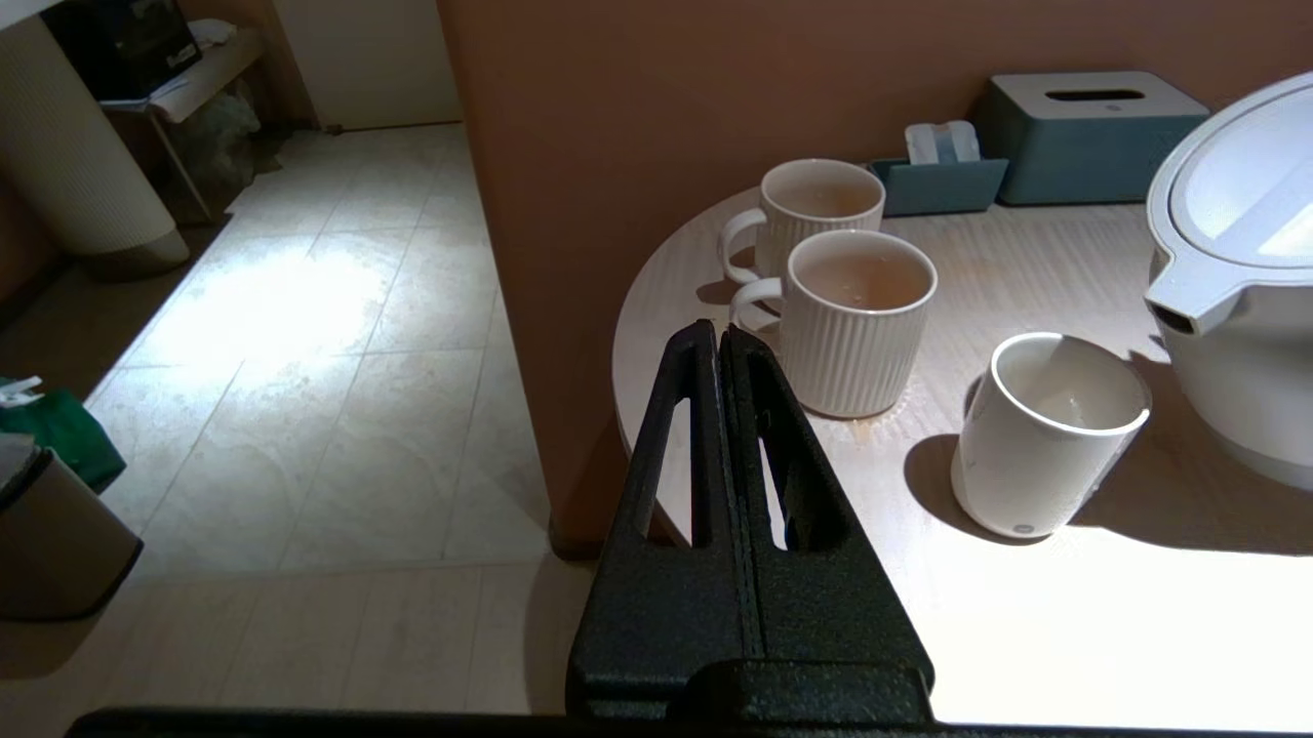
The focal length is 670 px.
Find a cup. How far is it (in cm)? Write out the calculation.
Position in the image: (1019, 475)
Edges: (975, 519), (1097, 347)
Span in pixels = sqrt((1097 - 975)**2 + (519 - 347)**2) = 211 px
Real span ~ 11.6 cm
Depth = focal length * real span / span in pixels = 670 * 11.6 / 211 = 36.8 cm
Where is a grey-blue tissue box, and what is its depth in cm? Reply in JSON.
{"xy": [1087, 129], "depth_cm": 60.8}
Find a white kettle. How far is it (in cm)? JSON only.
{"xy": [1228, 295], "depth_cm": 28.1}
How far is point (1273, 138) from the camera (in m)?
0.324
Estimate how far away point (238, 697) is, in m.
1.060
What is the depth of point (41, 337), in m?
1.689
